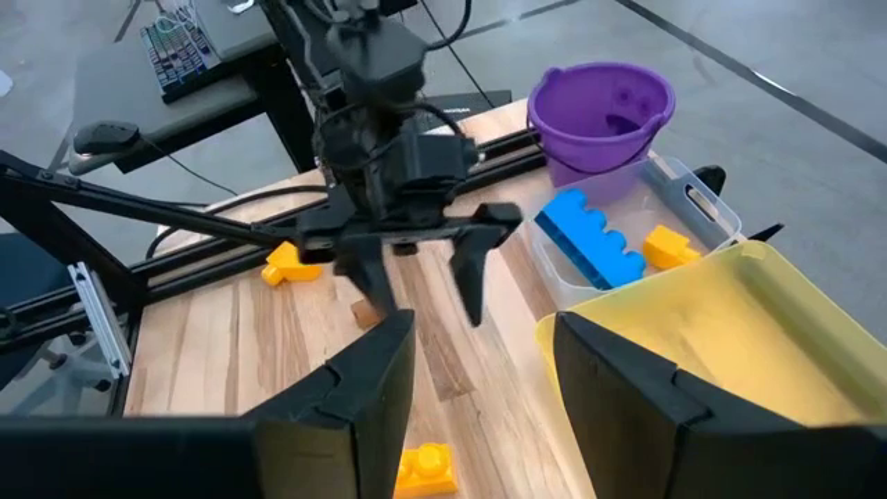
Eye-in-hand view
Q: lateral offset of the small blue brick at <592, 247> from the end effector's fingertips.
That's 0.154 m right.
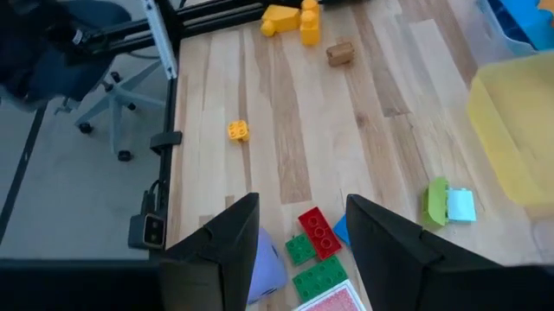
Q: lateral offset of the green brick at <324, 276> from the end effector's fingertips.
That's 0.048 m right.
